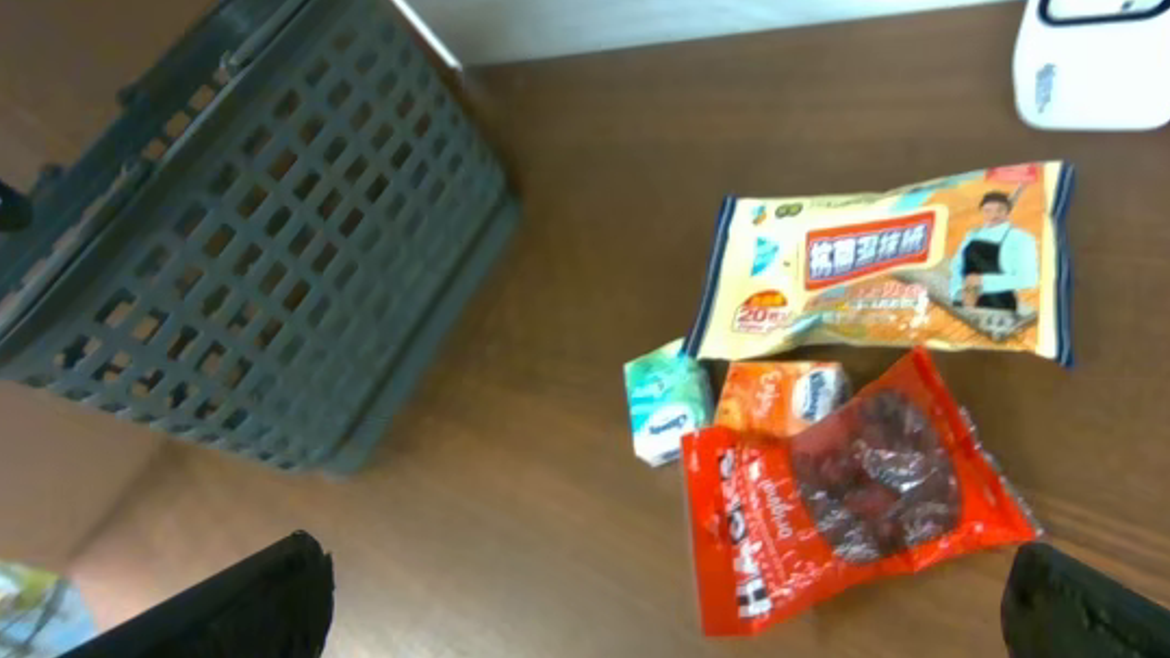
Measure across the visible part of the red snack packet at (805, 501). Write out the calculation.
Physical span ≈ 15.4 cm
Endpoints: (694, 539), (978, 443)
Apparent span = √((978 − 694)² + (539 − 443)²) = 300 px
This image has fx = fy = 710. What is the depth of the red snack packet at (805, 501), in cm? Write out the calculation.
Depth = focal length × physical span ÷ apparent span = 710 × 15.4 ÷ 300 = 36.4 cm
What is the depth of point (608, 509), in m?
0.466
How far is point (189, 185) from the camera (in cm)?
46.5
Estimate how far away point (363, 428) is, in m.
0.620
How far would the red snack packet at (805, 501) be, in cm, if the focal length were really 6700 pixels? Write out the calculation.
Depth = focal length × physical span ÷ apparent span = 6700 × 15.4 ÷ 300 = 343.9 cm
